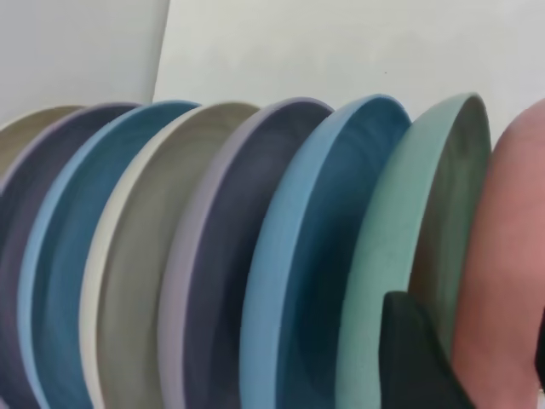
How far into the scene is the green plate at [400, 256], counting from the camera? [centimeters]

16.1

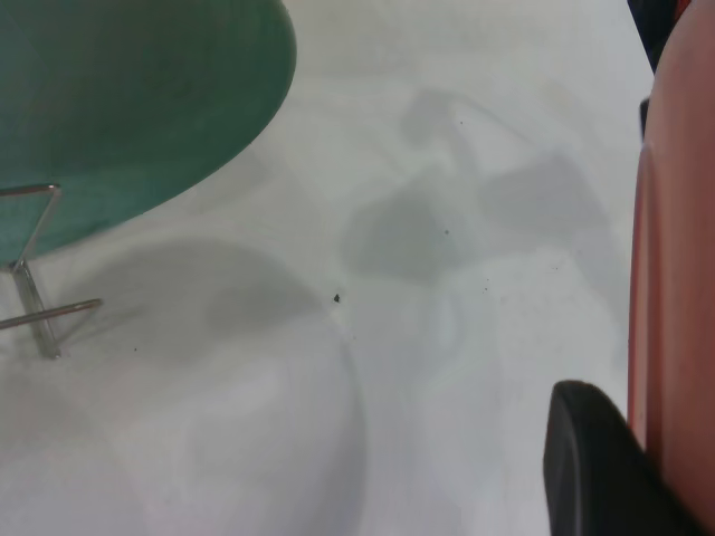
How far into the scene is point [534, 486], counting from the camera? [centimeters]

44.8

